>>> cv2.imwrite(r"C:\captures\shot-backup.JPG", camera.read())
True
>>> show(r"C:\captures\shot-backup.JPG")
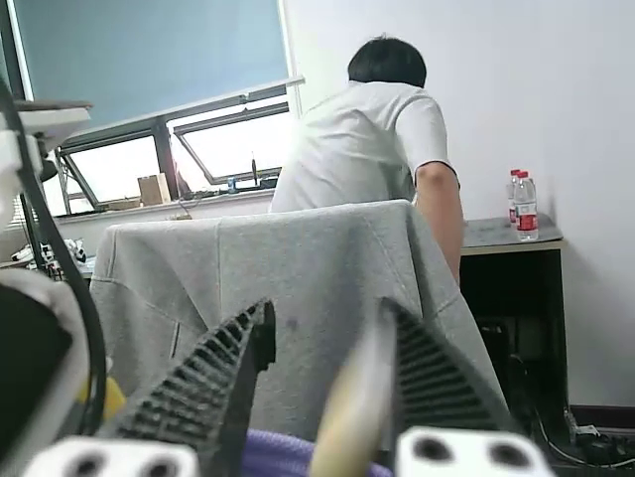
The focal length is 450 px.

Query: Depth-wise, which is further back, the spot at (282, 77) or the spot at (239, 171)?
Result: spot at (239, 171)
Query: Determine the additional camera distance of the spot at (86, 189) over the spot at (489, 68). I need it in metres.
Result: 1.46
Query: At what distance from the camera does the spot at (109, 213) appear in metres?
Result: 2.91
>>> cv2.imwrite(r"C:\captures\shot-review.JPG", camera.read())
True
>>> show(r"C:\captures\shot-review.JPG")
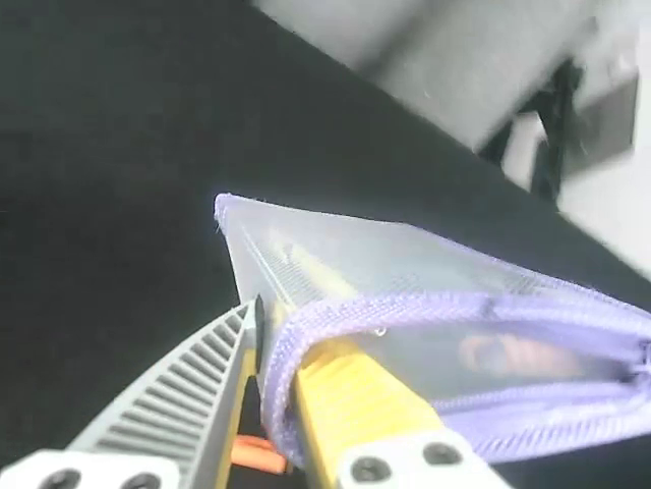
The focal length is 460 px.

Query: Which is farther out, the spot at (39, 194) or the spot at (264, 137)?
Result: spot at (264, 137)
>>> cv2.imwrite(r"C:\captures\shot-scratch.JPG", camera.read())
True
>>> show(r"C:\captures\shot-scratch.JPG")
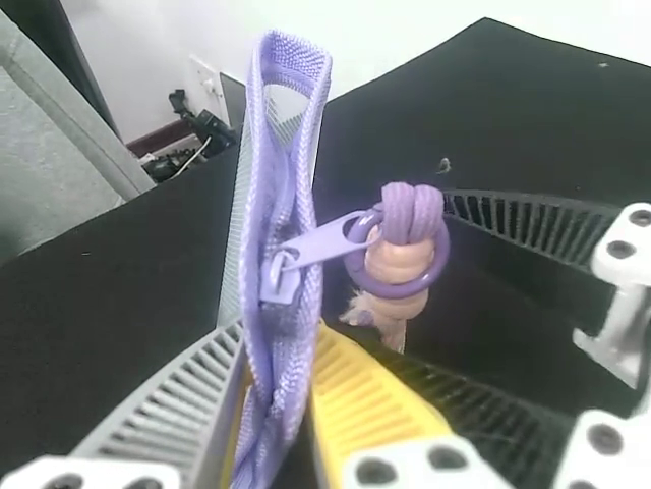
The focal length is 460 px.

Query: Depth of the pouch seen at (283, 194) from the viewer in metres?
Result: 0.12
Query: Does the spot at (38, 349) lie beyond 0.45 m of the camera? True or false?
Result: false
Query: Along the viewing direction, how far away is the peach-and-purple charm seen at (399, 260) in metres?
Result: 0.11
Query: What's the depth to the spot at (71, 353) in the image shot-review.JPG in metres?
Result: 0.29
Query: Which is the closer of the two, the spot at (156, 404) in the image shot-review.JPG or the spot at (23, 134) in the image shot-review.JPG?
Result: spot at (156, 404) in the image shot-review.JPG
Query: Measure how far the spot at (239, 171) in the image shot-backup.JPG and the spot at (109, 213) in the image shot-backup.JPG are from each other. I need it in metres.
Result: 0.98
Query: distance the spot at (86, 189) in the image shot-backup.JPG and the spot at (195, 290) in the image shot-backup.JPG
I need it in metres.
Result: 2.88
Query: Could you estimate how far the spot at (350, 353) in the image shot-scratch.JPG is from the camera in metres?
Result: 0.11
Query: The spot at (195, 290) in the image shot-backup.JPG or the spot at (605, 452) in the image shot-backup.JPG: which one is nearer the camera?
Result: spot at (195, 290) in the image shot-backup.JPG
